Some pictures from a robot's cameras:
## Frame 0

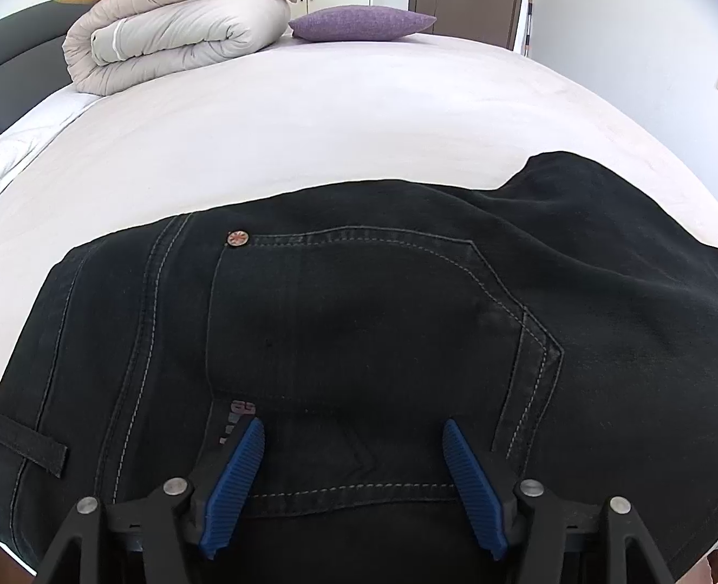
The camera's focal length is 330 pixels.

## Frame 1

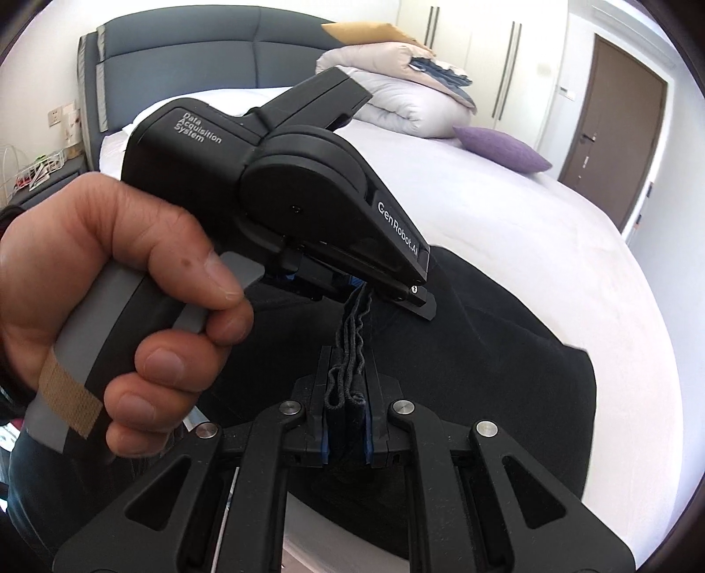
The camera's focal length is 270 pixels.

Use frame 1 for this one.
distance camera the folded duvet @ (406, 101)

83.8 cm

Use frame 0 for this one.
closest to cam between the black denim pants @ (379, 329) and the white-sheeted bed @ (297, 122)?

The black denim pants

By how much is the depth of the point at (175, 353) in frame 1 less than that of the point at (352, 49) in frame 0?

59.4 cm

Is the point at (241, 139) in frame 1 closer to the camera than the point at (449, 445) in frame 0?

Yes

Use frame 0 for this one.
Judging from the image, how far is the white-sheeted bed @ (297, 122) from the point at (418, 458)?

33.5 cm

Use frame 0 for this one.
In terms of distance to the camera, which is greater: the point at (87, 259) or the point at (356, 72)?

The point at (356, 72)

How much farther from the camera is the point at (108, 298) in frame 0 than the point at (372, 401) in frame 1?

4.2 cm

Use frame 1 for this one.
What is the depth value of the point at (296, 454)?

6.1 cm

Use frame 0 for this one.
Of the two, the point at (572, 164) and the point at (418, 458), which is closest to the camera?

The point at (418, 458)

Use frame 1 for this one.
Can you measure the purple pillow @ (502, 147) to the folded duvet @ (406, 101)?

41.4 cm

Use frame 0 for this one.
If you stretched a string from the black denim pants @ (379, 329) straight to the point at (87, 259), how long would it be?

14.7 cm

